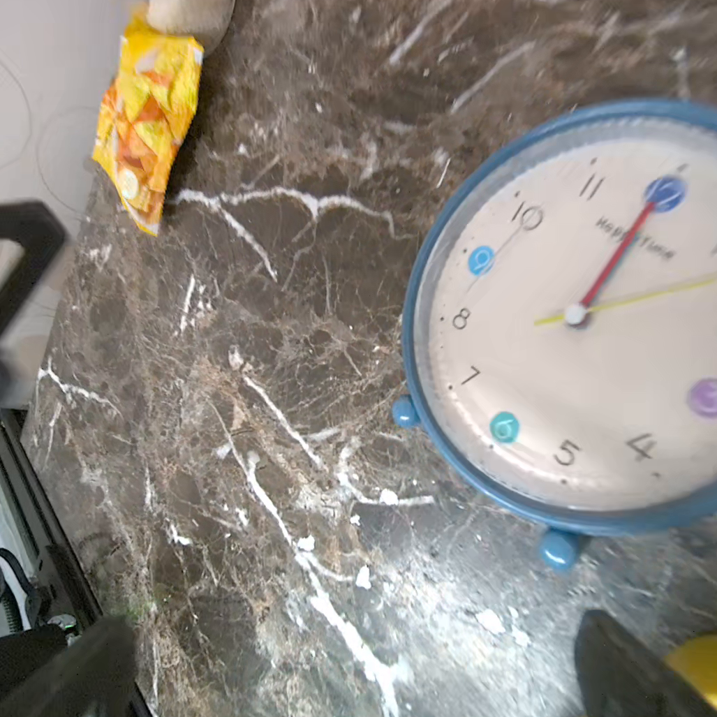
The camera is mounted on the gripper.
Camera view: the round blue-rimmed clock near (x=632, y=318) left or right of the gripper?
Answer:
right
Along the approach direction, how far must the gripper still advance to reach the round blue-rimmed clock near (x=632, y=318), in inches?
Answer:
2.9
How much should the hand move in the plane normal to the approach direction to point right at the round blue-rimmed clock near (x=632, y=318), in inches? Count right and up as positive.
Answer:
3.3, 1.5
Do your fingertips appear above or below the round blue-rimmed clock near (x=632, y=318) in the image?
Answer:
below
